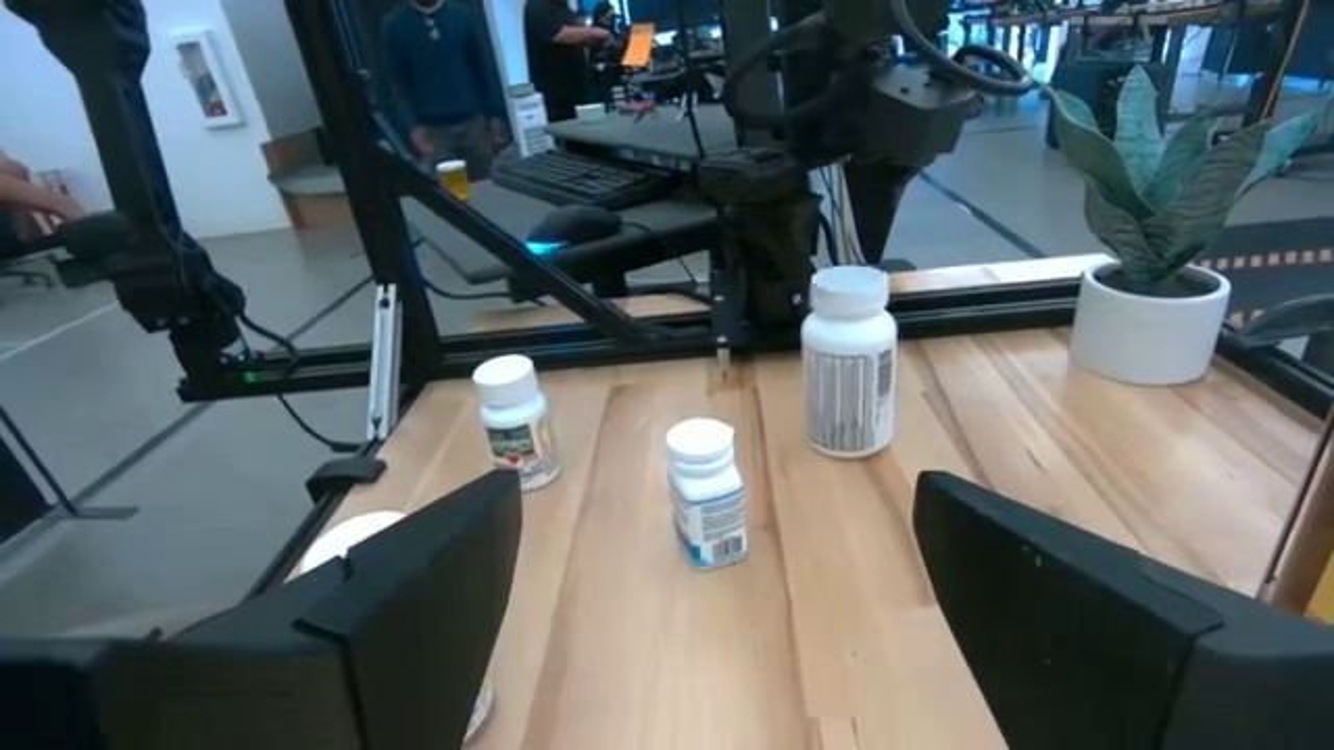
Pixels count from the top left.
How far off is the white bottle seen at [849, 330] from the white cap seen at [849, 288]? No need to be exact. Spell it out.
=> One inch.
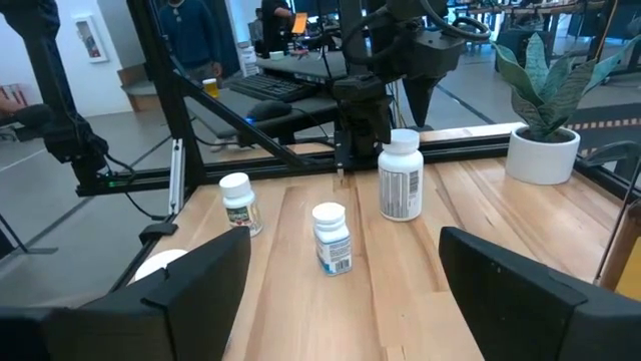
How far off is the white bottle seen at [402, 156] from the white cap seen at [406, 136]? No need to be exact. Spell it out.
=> One inch.
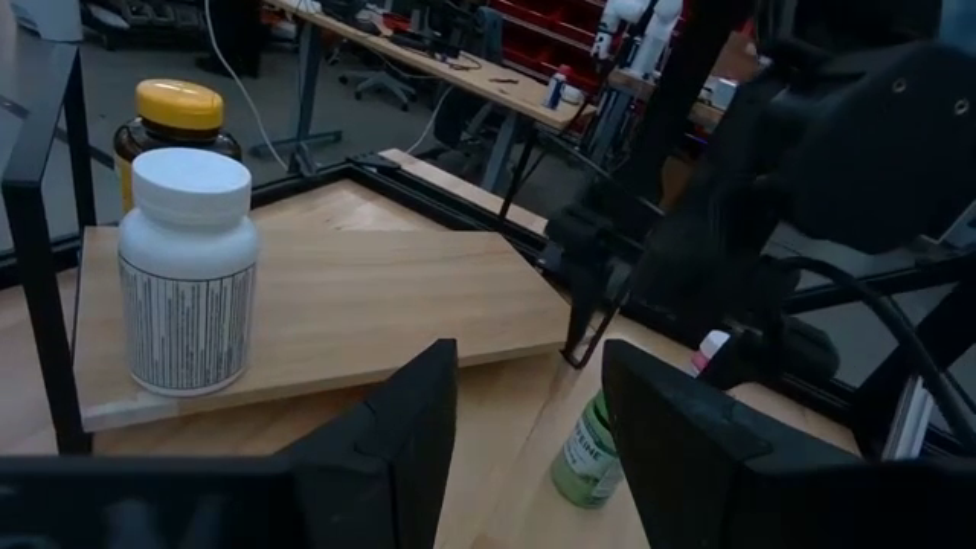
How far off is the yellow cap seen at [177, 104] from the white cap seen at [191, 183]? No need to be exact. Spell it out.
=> Four inches.
